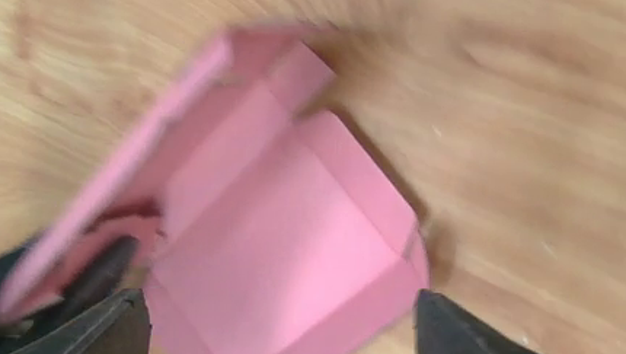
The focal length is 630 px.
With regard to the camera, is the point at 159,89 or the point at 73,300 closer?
the point at 73,300

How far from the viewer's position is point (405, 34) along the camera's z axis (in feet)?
0.875

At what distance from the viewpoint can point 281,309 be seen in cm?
30.4

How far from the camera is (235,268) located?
312 millimetres

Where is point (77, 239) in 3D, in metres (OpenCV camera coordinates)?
(-0.095, 0.025, 0.246)

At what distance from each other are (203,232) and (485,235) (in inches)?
5.48

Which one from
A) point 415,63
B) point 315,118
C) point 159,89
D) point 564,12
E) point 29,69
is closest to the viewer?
point 564,12

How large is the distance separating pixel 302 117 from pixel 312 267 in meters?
0.070

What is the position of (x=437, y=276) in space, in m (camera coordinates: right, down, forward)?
(0.054, 0.043, 0.273)

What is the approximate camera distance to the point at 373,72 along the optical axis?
0.897 feet

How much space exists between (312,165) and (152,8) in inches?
4.49

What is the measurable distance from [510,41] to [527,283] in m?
0.097

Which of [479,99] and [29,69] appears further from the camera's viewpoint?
[29,69]

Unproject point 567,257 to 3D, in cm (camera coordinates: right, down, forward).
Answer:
(10.1, 3.2, 25.2)

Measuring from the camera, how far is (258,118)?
29.7cm

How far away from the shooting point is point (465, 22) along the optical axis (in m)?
0.257

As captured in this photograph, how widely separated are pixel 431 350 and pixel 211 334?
219 millimetres

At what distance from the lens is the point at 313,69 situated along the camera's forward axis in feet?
0.931

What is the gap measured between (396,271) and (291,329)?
63mm

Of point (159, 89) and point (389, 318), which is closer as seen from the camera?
point (389, 318)

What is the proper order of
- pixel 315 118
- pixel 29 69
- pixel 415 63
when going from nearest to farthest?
pixel 415 63 < pixel 315 118 < pixel 29 69

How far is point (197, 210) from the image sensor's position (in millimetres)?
317

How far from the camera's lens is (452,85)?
0.858 ft
